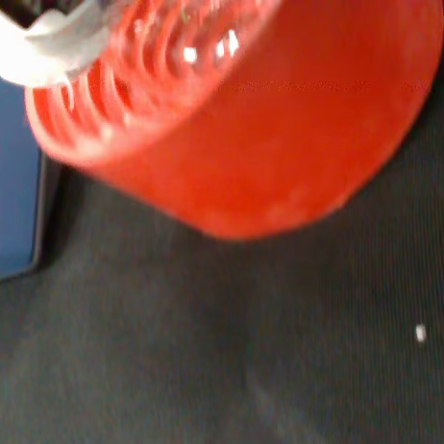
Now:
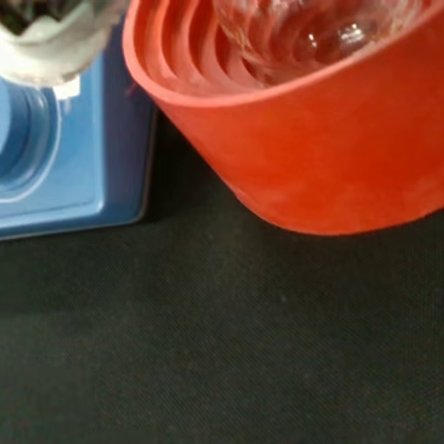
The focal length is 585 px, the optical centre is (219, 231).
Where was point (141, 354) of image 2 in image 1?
[35, 390]
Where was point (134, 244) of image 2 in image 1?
[38, 289]
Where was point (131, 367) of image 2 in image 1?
[27, 403]
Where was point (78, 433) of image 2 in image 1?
out of view
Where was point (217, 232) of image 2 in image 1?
[99, 270]
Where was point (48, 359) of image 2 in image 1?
out of view
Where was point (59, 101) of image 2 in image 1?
out of view
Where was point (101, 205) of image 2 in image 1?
out of view
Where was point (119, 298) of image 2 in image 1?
[23, 340]
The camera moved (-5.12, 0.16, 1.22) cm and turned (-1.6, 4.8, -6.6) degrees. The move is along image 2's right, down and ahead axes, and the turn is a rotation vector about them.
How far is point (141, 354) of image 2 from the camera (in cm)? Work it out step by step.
Match in image 1: (35, 390)
Lens distortion: small
Without the rotation = (35, 390) rotated by (1.6, -4.8, 6.6) degrees = (-36, 352)
Shift in x = -36 - 141 = -177 px
Pixels from centre = -36 - 219 = -255 px
Depth = (focal length * move right - pixels from centre * move ahead) / shift = (585 * (-5.12) - (-255) * 1.22) / (-177) = (-2995.2 - (-311.1)) / (-177) = -2684.1 / (-177) = 15.2 cm
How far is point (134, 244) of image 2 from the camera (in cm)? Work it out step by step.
Match in image 1: (38, 289)
Lens distortion: small
Without the rotation = (38, 289) rotated by (1.6, -4.8, 6.6) degrees = (-22, 249)
Shift in x = -22 - 134 = -156 px
Pixels from centre = -22 - 219 = -241 px
Depth = (focal length * move right - pixels from centre * move ahead) / shift = (585 * (-5.12) - (-241) * 1.22) / (-156) = (-2995.2 - (-294.02)) / (-156) = -2701.18 / (-156) = 17.3 cm
